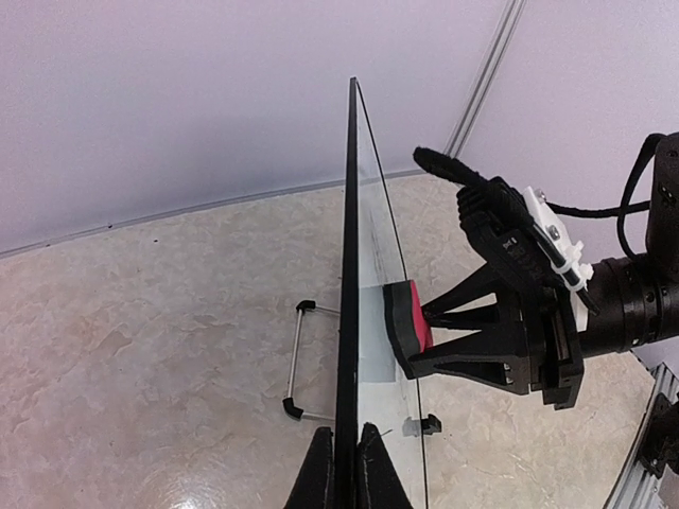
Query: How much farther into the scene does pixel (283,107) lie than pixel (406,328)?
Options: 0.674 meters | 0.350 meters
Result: 0.350 meters
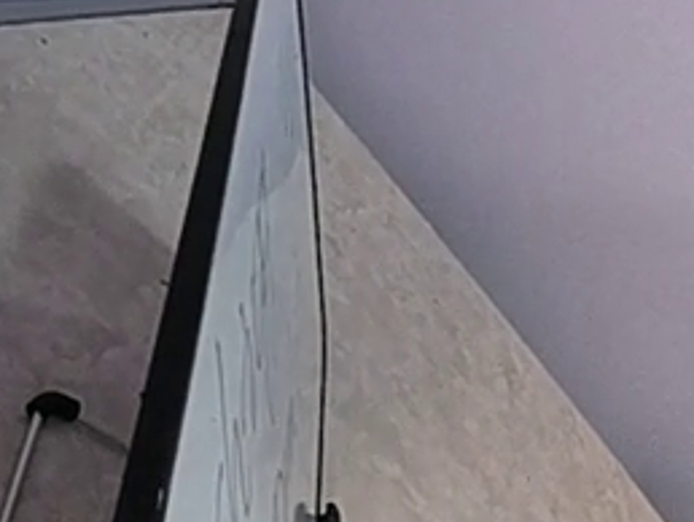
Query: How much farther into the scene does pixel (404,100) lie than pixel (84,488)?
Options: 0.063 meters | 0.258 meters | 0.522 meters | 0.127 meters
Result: 0.522 meters
